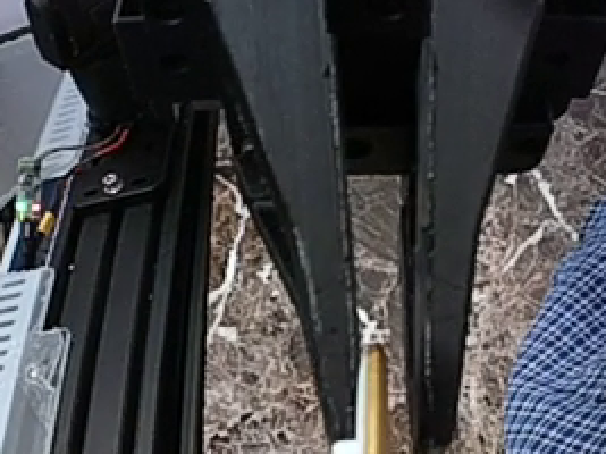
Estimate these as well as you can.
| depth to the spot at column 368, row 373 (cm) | 10.8 |
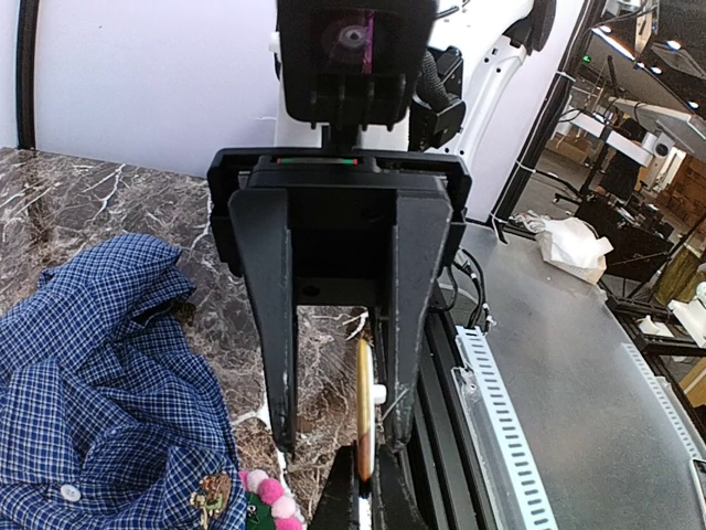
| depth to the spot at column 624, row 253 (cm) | 298.7 |
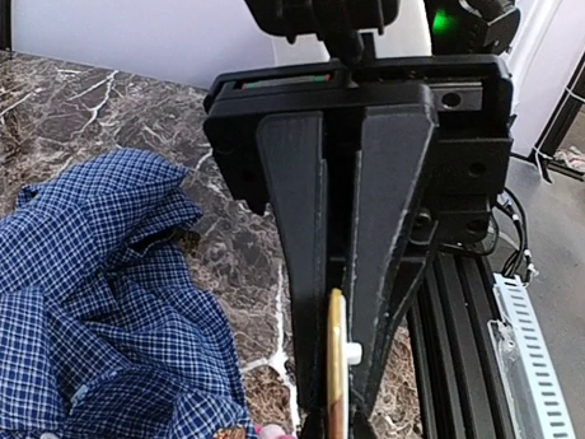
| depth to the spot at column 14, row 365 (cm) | 19.1 |
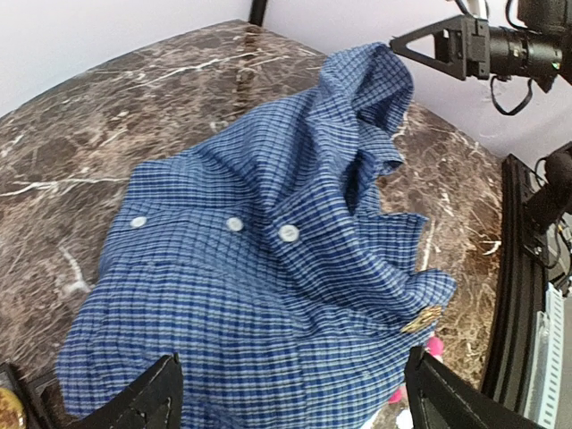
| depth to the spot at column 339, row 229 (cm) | 18.9 |
